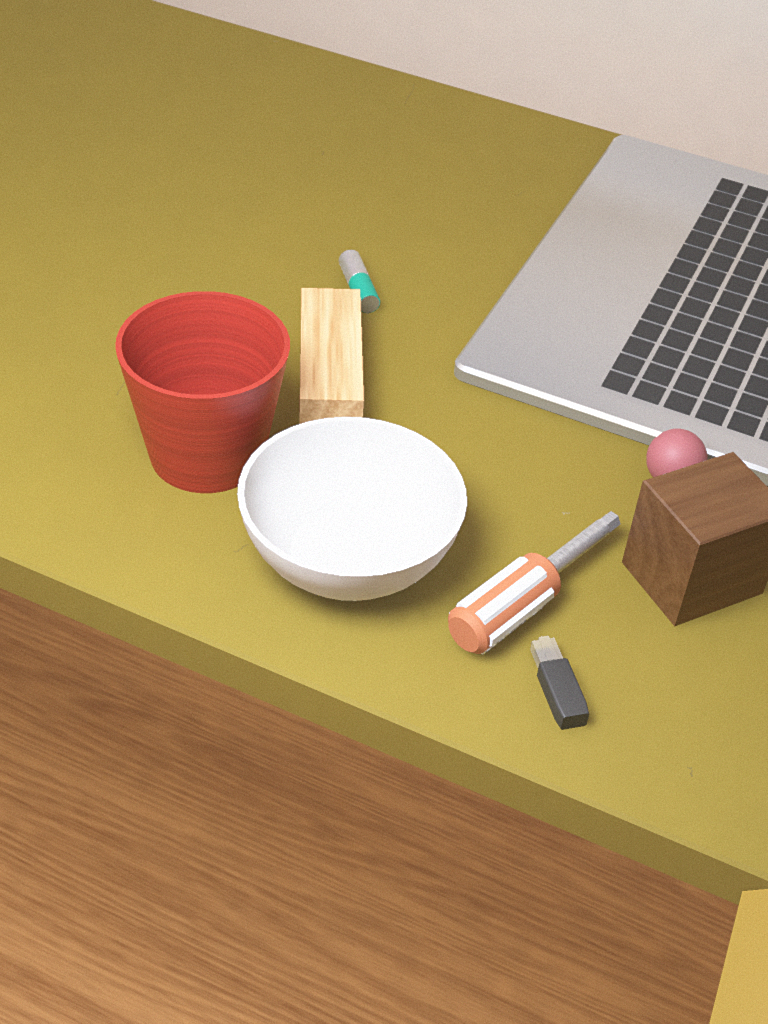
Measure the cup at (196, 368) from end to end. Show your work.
True size ≈ 10.6 cm
Opposite edges: (169, 483), (215, 292)
Size in pixels = √((215 - 169)² + (483 - 292)²) = 196 px
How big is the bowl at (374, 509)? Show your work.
True size ≈ 11.1 cm
Opposite edges: (240, 509), (465, 509)
Size in pixels = 465 - 240 = 225 px
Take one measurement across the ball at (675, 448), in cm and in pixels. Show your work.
True size ≈ 3.0 cm
Opposite edges: (646, 458), (701, 440)
Size in pixels = √((701 - 646)² + (458 - 440)²) = 58 px
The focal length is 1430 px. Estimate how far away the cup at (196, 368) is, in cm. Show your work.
Distance = focal length × true size / size in pixels = 1430 × 10.6 / 196 = 77.3 cm
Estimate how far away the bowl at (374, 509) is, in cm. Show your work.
Distance = focal length × true size / size in pixels = 1430 × 11.1 / 225 = 70.5 cm
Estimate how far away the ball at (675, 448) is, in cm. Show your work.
Distance = focal length × true size / size in pixels = 1430 × 3.0 / 58 = 74.0 cm
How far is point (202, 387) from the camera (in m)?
0.798
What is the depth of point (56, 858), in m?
1.449
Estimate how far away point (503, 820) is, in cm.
151.4
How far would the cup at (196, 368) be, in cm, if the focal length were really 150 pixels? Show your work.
Distance = focal length × true size / size in pixels = 150 × 10.6 / 196 = 8.1 cm
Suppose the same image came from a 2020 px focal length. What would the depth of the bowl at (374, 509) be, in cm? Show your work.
Distance = focal length × true size / size in pixels = 2020 × 11.1 / 225 = 99.7 cm
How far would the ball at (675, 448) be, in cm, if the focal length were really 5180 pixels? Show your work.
Distance = focal length × true size / size in pixels = 5180 × 3.0 / 58 = 267.9 cm
